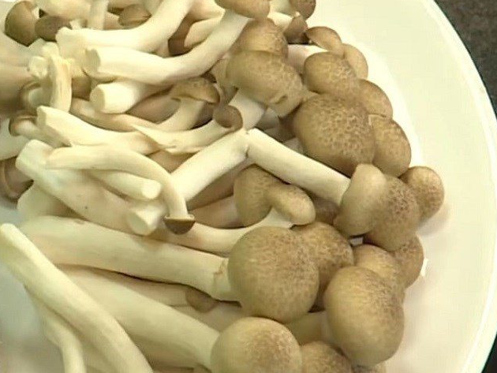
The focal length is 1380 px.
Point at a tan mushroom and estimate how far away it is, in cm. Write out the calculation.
Location: (425, 189)
Endpoints: (416, 165), (435, 214)
Apparent size = √((435 - 416)² + (214 - 165)²) = 53 px
True size ≈ 1.3 cm
Distance = focal length × true size / apparent size = 1380 × 1.3 / 53 = 33.8 cm
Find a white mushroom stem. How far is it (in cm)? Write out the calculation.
Location: (128, 255)
Endpoints: (21, 228), (228, 280)
Apparent size = √((228 - 21)² + (280 - 228)²) = 213 px
True size ≈ 5.1 cm
Distance = focal length × true size / apparent size = 1380 × 5.1 / 213 = 33.0 cm
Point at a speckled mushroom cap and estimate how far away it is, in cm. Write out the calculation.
Location: (363, 315)
Endpoints: (344, 268), (381, 362)
Apparent size = √((381 - 344)² + (362 - 268)²) = 101 px
True size ≈ 2.2 cm
Distance = focal length × true size / apparent size = 1380 × 2.2 / 101 = 30.1 cm
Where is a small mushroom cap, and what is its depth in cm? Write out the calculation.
Location: (273, 274)
Endpoints: (244, 234), (301, 315)
Apparent size = √((301 - 244)² + (315 - 234)²) = 99 px
True size ≈ 2.1 cm
Distance = focal length × true size / apparent size = 1380 × 2.1 / 99 = 29.3 cm
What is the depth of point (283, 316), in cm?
30.1
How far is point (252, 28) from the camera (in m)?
0.34
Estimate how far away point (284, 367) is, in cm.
29.1
